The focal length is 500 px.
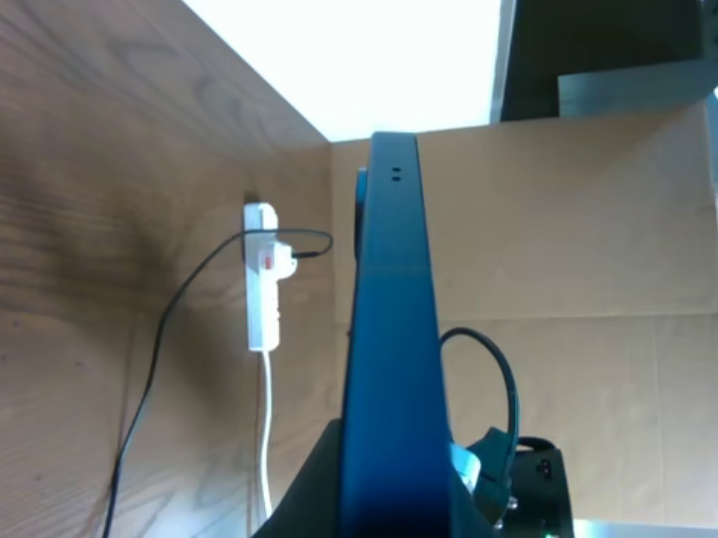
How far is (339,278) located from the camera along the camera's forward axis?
111.1cm

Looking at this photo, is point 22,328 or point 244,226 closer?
point 22,328

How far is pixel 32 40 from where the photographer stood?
37.5 centimetres

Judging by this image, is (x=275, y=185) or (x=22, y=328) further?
(x=275, y=185)

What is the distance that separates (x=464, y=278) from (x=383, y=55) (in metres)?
0.475

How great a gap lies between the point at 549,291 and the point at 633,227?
0.201m

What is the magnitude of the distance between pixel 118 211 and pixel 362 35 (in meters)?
0.412

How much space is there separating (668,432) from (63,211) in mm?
1019

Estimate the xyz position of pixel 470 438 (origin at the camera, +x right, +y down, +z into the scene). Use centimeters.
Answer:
(22.6, 34.3, 99.1)

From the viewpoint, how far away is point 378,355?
0.077 m

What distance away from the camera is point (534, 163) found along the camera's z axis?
991 millimetres

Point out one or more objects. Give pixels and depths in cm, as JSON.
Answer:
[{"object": "phone", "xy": [391, 331], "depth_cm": 8.1}, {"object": "socket", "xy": [261, 281], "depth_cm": 68.8}, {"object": "cardboard wall", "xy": [607, 301], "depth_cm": 93.8}]

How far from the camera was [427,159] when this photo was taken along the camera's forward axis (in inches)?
41.55

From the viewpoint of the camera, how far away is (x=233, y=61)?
68.9 centimetres

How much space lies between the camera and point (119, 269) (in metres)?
0.452

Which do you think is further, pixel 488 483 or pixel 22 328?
pixel 22 328

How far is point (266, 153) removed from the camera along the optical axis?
0.786 metres

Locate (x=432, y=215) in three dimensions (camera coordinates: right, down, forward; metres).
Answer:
(0.155, -0.113, 1.044)
